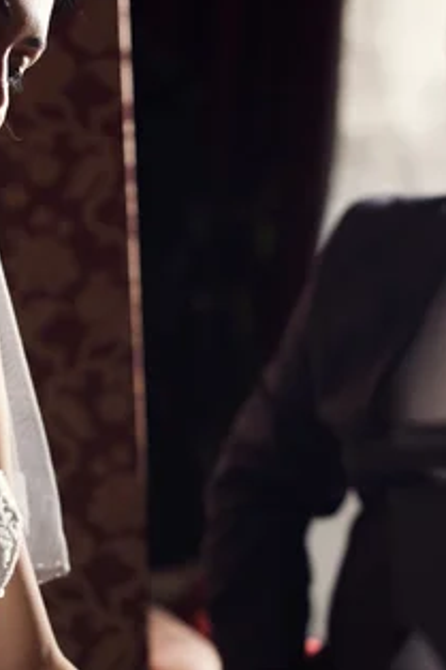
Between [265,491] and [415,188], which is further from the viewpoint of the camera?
[415,188]

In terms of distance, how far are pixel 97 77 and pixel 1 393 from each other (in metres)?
0.90

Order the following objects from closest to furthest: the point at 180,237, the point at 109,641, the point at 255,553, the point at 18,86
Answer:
the point at 18,86, the point at 109,641, the point at 255,553, the point at 180,237

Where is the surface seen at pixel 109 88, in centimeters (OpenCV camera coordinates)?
(-16, -35, 266)

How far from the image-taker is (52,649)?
1.81 metres

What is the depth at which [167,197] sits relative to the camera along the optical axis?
5681 millimetres

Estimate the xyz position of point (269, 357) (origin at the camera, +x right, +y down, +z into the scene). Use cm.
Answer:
(14, 7, 566)

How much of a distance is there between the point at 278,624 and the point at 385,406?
449mm

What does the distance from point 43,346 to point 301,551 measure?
925 mm

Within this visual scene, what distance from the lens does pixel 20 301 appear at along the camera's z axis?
2694 millimetres

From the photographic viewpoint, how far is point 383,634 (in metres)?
3.20

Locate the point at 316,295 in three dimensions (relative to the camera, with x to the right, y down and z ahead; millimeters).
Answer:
(183, -77, 3618)

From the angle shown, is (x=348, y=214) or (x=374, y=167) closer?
(x=348, y=214)

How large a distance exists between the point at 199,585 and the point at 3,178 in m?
2.51

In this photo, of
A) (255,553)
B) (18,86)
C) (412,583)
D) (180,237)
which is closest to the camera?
(412,583)

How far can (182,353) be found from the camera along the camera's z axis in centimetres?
563

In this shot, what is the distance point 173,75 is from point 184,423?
1.06 m

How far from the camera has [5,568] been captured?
1735mm

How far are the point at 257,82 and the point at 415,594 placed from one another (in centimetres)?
488

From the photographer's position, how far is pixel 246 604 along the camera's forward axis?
3418 millimetres

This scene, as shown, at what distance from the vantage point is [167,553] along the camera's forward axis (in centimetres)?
560

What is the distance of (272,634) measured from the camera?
338 centimetres

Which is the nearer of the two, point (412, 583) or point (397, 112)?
point (412, 583)
